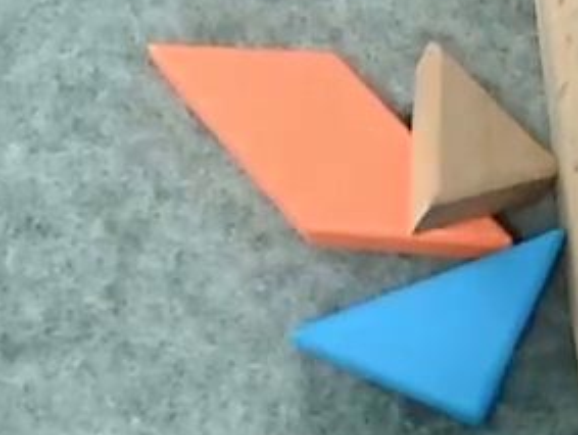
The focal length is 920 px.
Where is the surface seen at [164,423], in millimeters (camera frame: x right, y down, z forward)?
(-21, 35, 157)

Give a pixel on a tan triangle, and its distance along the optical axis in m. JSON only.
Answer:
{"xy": [464, 152], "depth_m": 0.150}

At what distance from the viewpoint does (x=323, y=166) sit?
16.0 centimetres

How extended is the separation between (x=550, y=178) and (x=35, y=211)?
0.093 meters

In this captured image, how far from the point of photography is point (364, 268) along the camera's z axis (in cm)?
16.1

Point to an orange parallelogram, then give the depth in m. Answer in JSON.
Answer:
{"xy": [291, 133], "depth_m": 0.163}

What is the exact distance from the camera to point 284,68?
0.551ft

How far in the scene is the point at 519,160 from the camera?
15.1 centimetres

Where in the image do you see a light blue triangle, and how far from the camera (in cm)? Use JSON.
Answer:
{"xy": [444, 329], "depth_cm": 14.6}

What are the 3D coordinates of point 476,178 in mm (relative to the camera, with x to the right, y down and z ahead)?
(30, -6, 148)

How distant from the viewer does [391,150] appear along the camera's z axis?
0.159m

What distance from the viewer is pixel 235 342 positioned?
0.160 metres

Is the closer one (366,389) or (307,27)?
(366,389)

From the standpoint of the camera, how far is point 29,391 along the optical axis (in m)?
0.164

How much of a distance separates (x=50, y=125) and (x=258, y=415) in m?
0.069

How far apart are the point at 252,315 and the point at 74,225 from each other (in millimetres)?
38

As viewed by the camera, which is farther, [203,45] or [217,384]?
[203,45]

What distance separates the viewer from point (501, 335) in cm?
14.4
